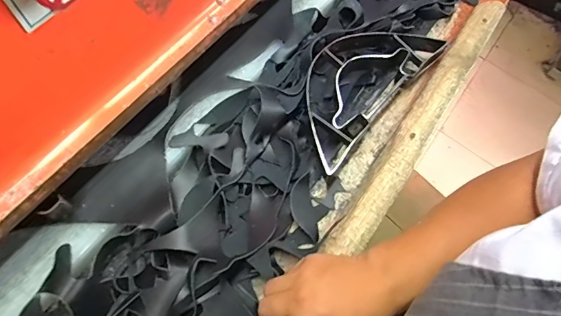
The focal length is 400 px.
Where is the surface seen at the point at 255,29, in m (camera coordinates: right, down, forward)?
(-0.035, -0.178, 0.551)

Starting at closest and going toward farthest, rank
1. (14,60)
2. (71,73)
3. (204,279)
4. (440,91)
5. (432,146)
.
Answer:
(14,60)
(71,73)
(204,279)
(440,91)
(432,146)

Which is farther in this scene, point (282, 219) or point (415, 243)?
point (282, 219)

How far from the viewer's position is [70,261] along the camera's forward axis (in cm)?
42.1

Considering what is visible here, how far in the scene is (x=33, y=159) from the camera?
0.390 m

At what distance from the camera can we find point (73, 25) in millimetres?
330

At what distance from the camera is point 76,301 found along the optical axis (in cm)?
43.0

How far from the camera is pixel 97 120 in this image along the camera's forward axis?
0.410 m

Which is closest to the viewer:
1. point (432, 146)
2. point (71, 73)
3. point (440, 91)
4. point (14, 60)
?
point (14, 60)

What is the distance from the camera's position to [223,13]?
18.80 inches

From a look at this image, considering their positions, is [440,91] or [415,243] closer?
[415,243]

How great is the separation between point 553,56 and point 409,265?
6.463 ft

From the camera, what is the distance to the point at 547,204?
311 millimetres

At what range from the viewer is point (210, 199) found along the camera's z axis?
1.527 feet

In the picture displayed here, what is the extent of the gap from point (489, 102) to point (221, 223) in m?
1.665

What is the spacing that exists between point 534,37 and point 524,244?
2050mm

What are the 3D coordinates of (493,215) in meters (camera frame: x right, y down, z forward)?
(0.192, 0.051, 0.360)

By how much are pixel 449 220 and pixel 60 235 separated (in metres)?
0.389

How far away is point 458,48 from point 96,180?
492 millimetres

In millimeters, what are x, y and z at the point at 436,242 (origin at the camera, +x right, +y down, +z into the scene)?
(141, 75, 365)

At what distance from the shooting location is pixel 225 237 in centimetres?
46.4

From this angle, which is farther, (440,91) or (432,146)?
(432,146)

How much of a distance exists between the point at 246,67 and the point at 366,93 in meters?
0.165
